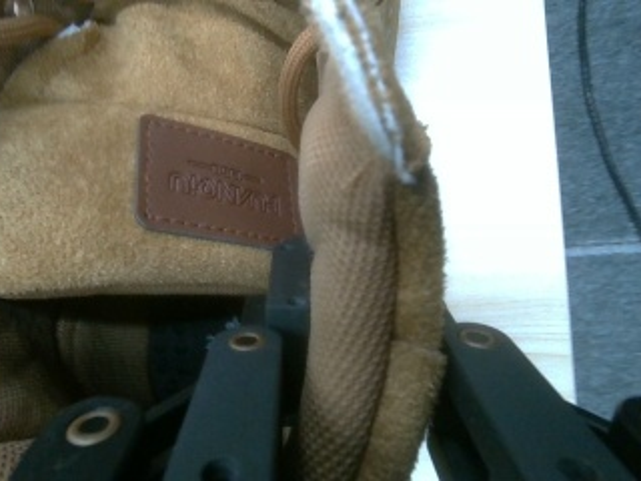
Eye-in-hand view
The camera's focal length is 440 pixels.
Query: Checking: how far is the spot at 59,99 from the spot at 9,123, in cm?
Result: Around 1.0 cm.
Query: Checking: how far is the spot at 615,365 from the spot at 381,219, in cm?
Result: Around 99.4 cm.
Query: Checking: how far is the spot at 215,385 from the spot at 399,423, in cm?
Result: Around 2.8 cm.
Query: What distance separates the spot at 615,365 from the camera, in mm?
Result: Depth: 853 mm.
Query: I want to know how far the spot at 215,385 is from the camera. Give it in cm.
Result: Its depth is about 6.0 cm.
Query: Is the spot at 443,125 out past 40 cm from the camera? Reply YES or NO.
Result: NO
